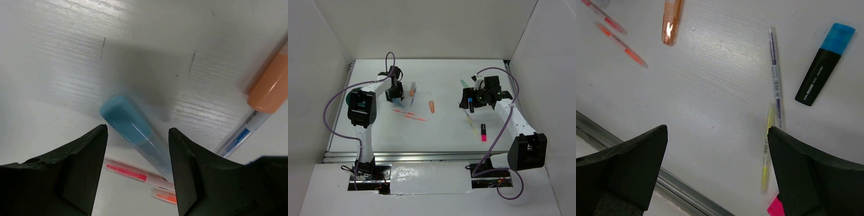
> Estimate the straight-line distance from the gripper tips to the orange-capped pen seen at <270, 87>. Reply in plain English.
I'd put it at 10.5 cm.
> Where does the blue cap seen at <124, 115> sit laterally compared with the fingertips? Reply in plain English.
I'd say 0.9 cm to the left.
